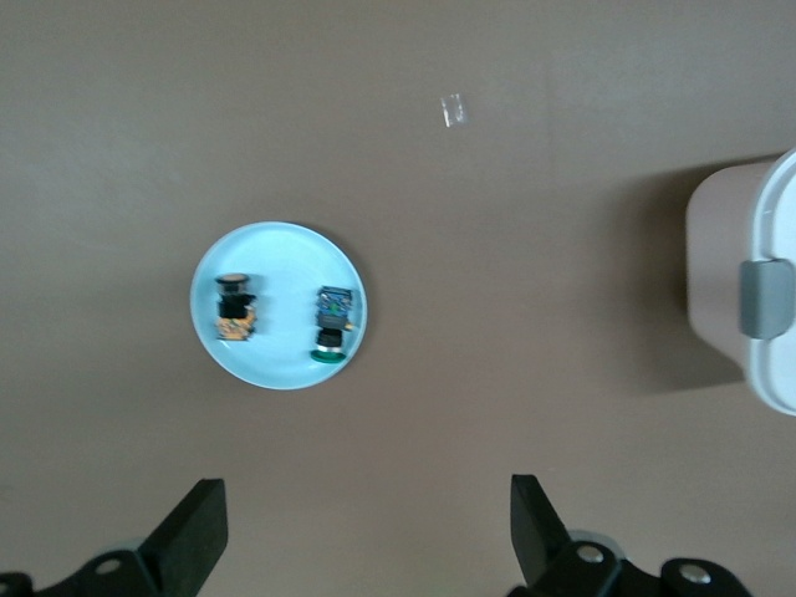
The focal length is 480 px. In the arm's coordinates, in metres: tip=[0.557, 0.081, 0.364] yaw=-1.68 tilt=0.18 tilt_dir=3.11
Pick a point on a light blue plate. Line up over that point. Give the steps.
Light blue plate: at (289, 260)
Spot straight below the gripper: (387, 272)
Error right in the picture ≈ -0.103 m
Error up in the picture ≈ 0.016 m
Picture right, in the arm's axes = (cos(yaw), sin(yaw)) = (cos(-1.68), sin(-1.68)) = (-0.109, -0.994)
Picture up, in the arm's axes = (-sin(yaw), cos(yaw)) = (0.994, -0.109)
Move = error right * picture right + error up * picture up = -0.103 * (-0.109, -0.994) + 0.016 * (0.994, -0.109) = (0.027, 0.101) m
Goal = tip + move = (0.557, 0.081) + (0.027, 0.101) = (0.584, 0.182) m
Length of the move = sqrt(0.027^2 + 0.101^2) = 0.105 m
Lined up already (within 0.02 m)? 0.105 >= 0.02, so no
